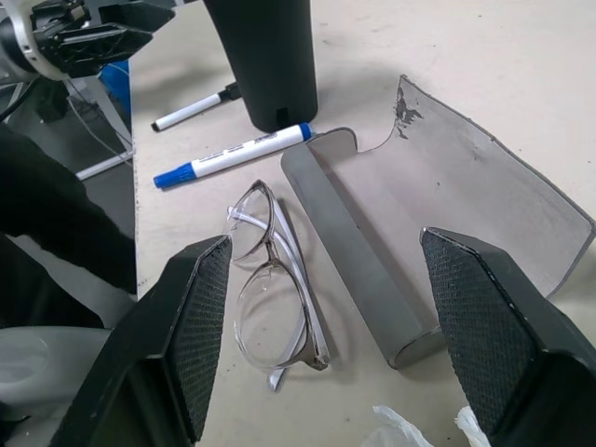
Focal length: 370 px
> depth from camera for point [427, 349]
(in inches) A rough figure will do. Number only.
6
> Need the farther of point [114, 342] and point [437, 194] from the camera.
point [437, 194]
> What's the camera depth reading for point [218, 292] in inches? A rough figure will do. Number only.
3
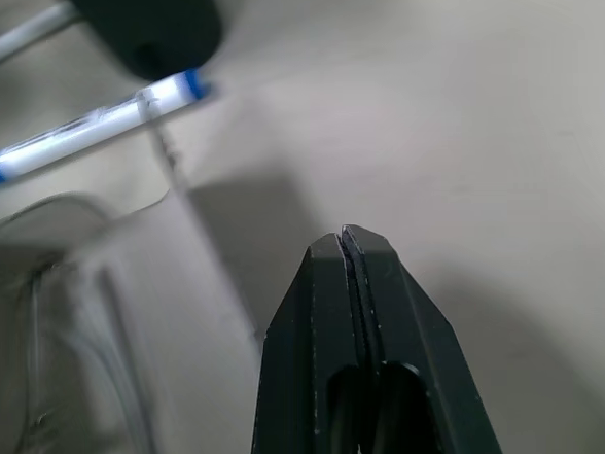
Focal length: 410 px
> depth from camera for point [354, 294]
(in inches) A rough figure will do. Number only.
3
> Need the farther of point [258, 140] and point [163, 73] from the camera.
point [163, 73]
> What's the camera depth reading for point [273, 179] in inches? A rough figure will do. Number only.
6
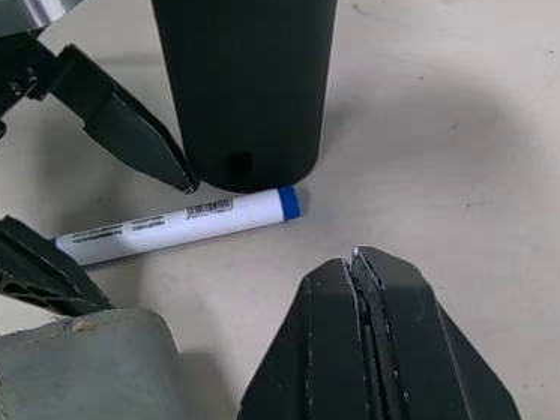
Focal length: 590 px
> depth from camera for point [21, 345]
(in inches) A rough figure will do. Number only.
7
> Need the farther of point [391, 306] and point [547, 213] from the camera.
point [547, 213]
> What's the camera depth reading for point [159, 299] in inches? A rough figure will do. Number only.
9
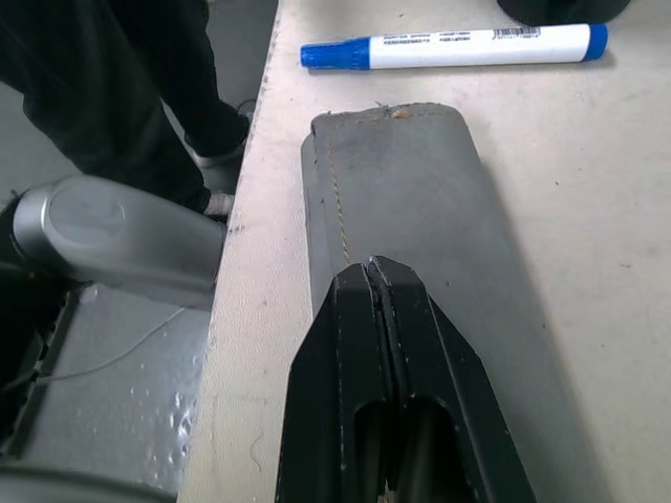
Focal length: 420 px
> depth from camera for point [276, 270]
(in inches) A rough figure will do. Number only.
6
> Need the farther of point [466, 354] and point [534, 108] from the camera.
point [534, 108]
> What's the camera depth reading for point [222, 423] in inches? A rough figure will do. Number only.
5
